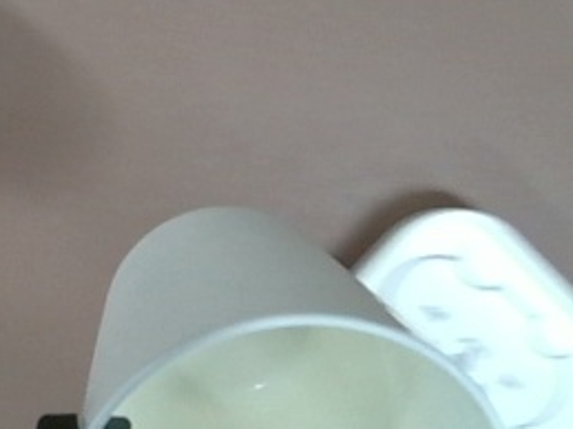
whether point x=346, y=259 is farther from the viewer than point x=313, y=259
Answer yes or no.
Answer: Yes.
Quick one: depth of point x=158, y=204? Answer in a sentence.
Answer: I'd say 12.9 inches.
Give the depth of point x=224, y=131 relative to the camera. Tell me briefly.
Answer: 12.9 inches.
